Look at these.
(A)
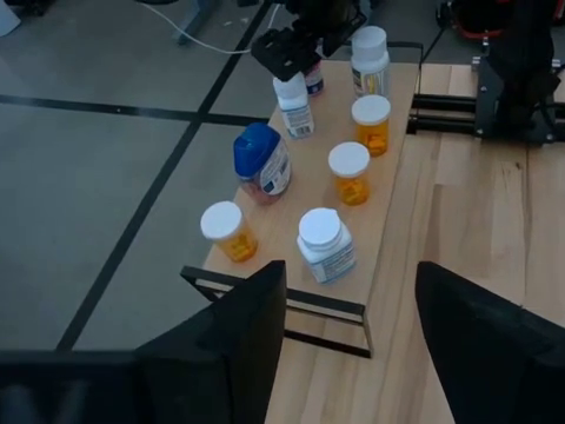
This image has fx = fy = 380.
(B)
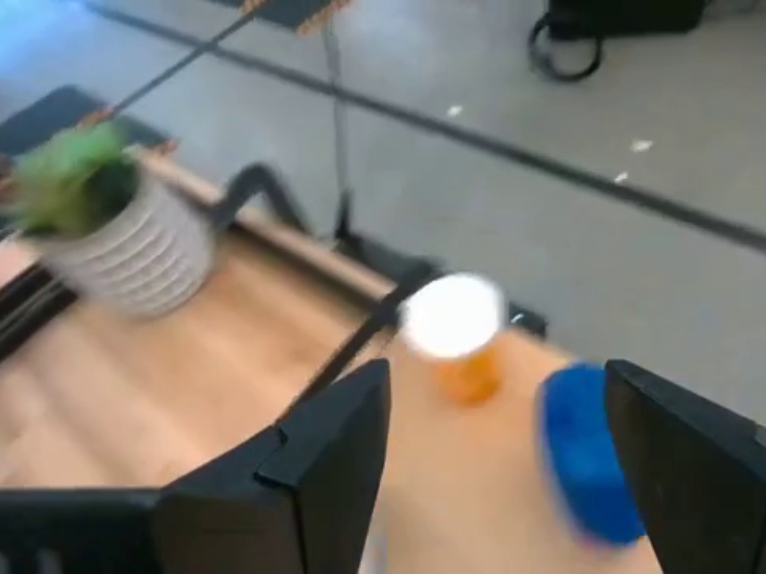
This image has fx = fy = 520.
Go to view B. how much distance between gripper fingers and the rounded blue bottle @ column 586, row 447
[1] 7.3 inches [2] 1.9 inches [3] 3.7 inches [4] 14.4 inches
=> 3
